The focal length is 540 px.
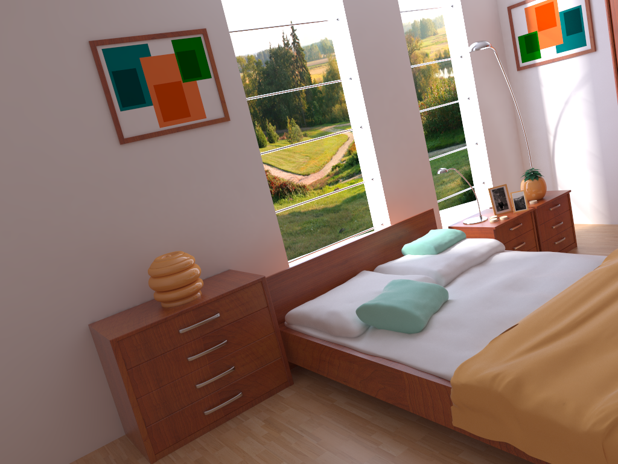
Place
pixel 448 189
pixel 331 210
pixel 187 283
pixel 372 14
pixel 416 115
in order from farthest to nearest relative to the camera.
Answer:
pixel 448 189 > pixel 331 210 > pixel 416 115 > pixel 372 14 > pixel 187 283

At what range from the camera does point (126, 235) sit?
2764mm

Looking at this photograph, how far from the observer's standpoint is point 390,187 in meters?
3.80

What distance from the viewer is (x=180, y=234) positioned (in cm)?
293

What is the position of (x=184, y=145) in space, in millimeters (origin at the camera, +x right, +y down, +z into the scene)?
(-679, -471, 2931)

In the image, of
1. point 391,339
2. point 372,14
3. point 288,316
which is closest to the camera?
point 391,339

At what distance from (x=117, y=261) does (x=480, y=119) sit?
3.06m

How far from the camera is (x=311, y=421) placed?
8.13 feet

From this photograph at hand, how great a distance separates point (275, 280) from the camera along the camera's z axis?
9.79ft

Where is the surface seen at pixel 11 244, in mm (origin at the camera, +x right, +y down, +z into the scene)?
(-1373, 57, 2467)

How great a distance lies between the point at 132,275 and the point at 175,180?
0.55 metres

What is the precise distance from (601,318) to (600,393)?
51cm

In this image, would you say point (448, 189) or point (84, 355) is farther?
point (448, 189)

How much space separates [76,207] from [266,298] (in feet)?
3.41

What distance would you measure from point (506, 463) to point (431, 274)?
1.20 m

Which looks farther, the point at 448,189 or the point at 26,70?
the point at 448,189

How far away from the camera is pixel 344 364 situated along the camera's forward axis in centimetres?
249

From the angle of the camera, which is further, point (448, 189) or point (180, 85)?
point (448, 189)

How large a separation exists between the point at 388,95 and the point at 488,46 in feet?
2.49

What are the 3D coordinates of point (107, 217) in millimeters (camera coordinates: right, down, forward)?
(-1021, -72, 2706)

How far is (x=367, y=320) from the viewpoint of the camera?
2.50m

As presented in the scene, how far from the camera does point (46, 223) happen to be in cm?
255

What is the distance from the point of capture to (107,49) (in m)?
2.68
